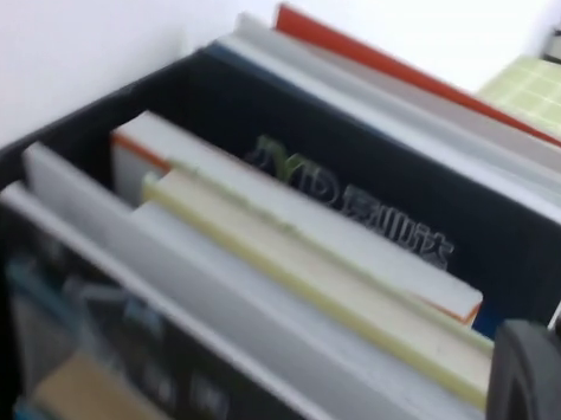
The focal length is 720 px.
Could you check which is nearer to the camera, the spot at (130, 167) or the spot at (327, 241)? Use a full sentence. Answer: Between the spot at (130, 167) and the spot at (327, 241), the lens is nearest to the spot at (327, 241).
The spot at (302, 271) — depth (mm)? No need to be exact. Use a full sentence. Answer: As far as I can tell, the spot at (302, 271) is 292mm from the camera.
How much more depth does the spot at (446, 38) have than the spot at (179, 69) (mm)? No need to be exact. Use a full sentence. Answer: The additional distance from the camera to the spot at (446, 38), beyond the spot at (179, 69), is 340mm.
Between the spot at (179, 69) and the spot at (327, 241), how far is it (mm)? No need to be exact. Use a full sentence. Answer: Measured in 3D, the distance from the spot at (327, 241) to the spot at (179, 69) is 146mm.
